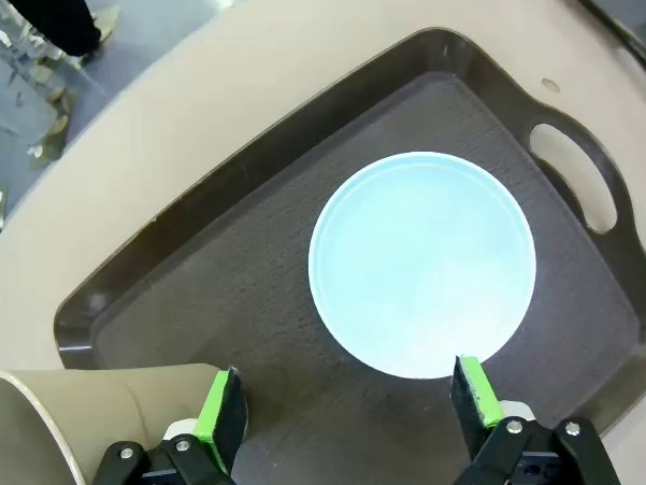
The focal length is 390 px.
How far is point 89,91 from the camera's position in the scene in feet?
4.994

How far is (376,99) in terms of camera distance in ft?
0.850

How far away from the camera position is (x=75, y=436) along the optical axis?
94 mm

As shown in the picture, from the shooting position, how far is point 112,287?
0.266m

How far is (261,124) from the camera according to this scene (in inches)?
10.96

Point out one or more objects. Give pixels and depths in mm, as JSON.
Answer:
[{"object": "tan cup", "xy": [92, 421], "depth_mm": 106}, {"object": "dark woven mat", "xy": [254, 336], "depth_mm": 248}, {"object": "light blue bowl", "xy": [424, 264], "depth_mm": 186}]

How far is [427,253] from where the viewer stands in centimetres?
18.7

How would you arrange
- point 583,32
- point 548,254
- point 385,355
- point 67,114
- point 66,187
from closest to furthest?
point 385,355
point 548,254
point 583,32
point 66,187
point 67,114

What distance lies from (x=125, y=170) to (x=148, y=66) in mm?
1489

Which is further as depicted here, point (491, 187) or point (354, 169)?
point (354, 169)

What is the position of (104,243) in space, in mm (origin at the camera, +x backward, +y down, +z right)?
(-287, 1, -180)

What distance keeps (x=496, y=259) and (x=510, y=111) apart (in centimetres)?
12.1

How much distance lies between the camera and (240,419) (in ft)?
0.417

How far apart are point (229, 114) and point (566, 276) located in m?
0.270

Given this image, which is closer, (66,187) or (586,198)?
(586,198)

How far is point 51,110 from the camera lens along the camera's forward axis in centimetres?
135.0

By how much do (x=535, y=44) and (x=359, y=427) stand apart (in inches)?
12.32

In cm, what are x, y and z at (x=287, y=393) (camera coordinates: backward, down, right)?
(-23.7, 9.7, -2.3)
